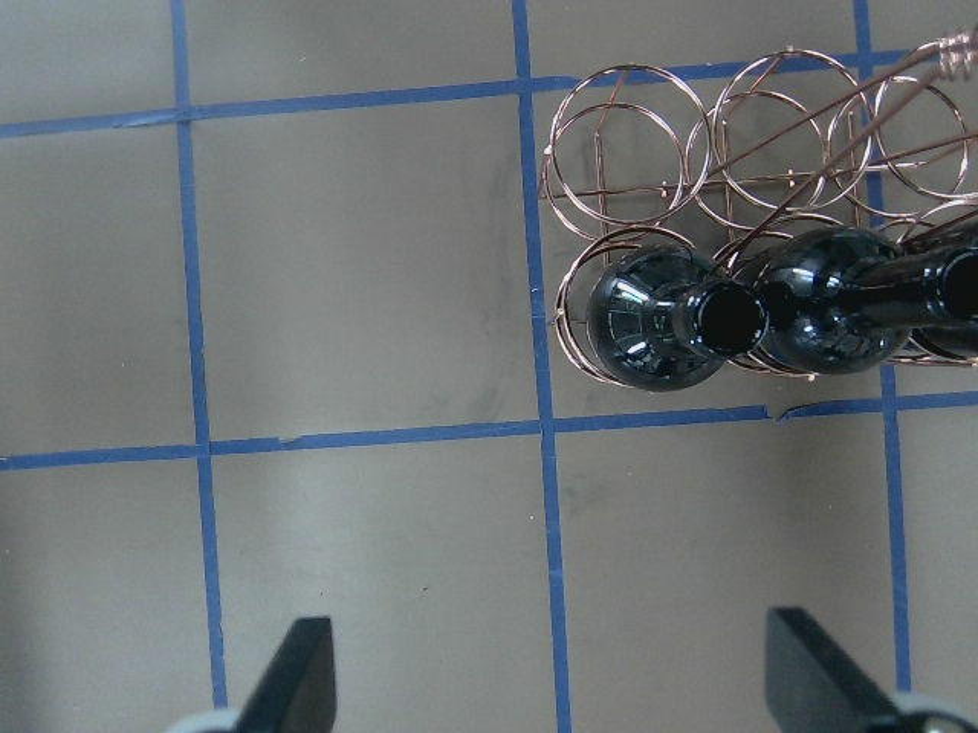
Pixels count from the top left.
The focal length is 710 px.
Is the bottle at 667,321 still farther away than 6cm along the line the tool tip is pointing?
[A] Yes [B] No
[A]
Compute the x-y correction (tool frame, no approach) needed to point the gripper at the bottle at 667,321.
[A] left by 5.8cm, then down by 6.5cm [B] right by 5.8cm, then up by 6.5cm [C] right by 5.8cm, then down by 6.5cm [D] left by 5.8cm, then up by 6.5cm
[B]
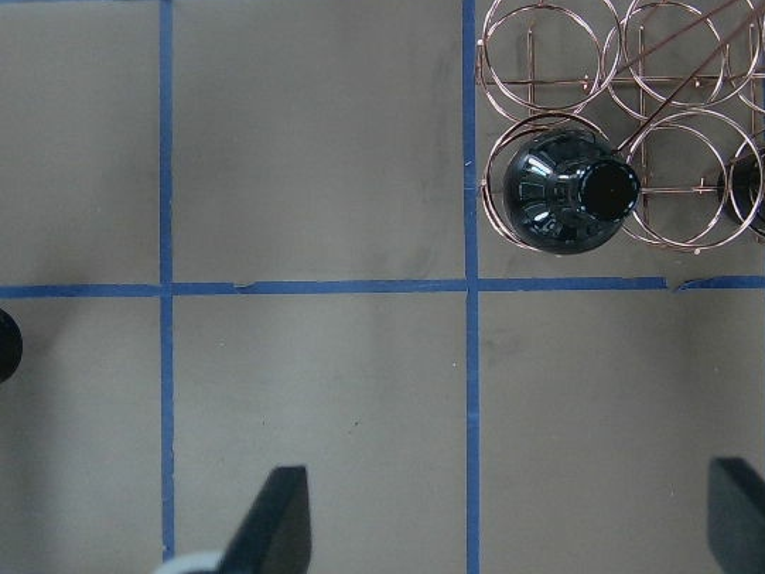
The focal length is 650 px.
Is the bottle at 570,191 still farther away than 7cm along the line the tool tip is pointing?
[A] No [B] Yes
[B]
Compute the x-y correction (tool frame, no approach) needed to point the gripper at the bottle at 570,191.
[A] right by 3.6cm, then down by 6.6cm [B] left by 3.6cm, then up by 6.6cm [C] left by 3.6cm, then down by 6.6cm [D] right by 3.6cm, then up by 6.6cm
[D]
